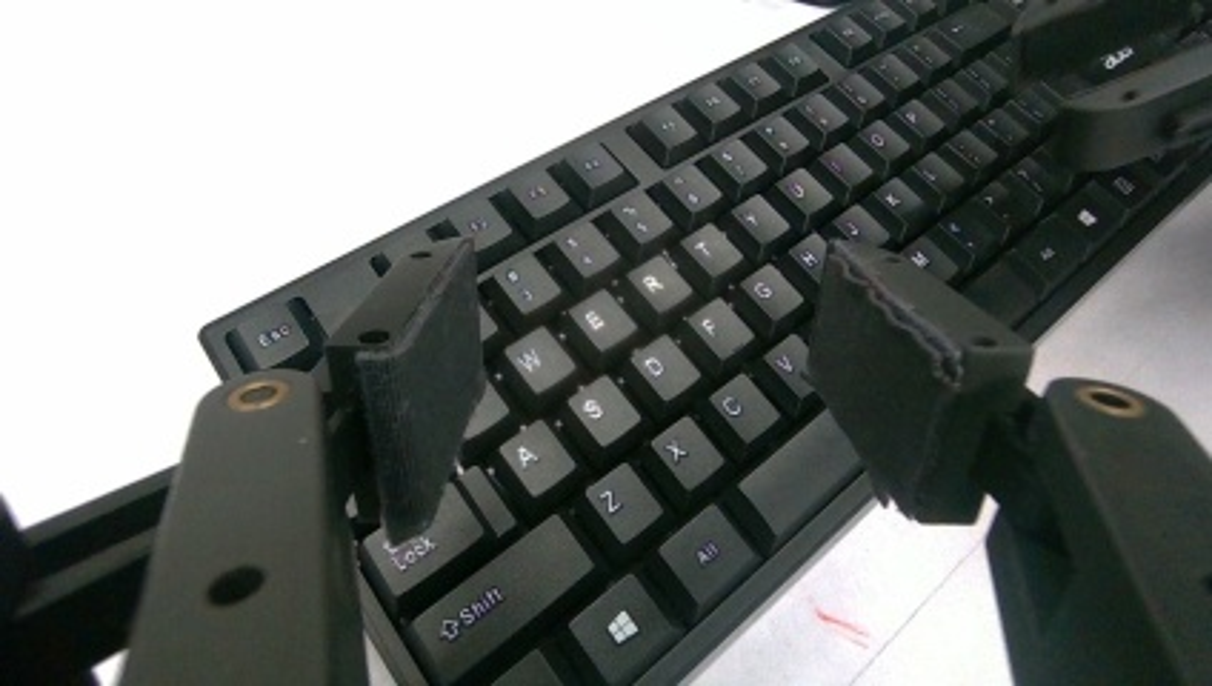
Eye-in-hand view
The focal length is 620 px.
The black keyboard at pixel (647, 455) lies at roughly 144mm from the camera.
